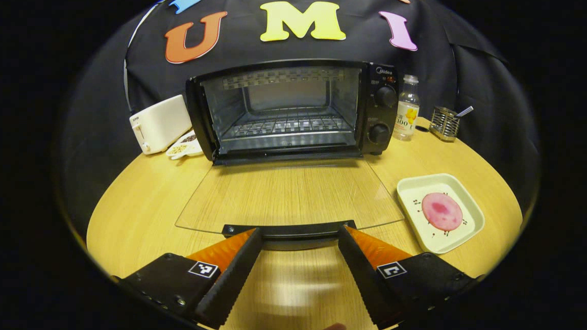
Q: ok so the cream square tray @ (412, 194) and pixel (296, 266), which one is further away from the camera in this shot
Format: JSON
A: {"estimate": "cream square tray @ (412, 194)"}
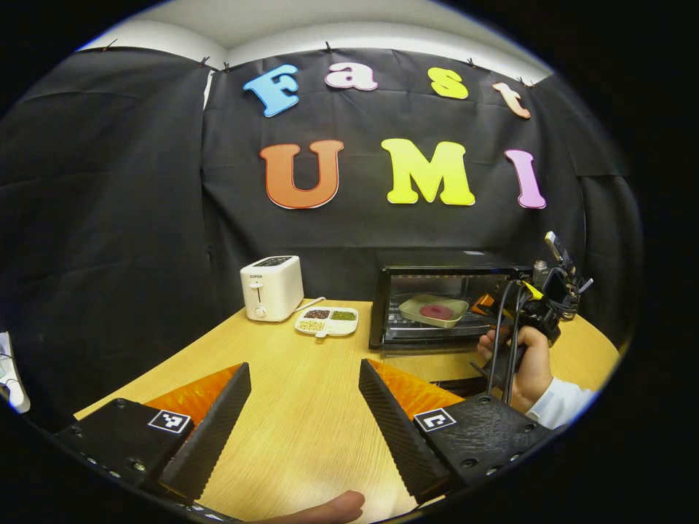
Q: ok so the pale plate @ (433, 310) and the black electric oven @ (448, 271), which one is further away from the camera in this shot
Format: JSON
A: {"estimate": "pale plate"}
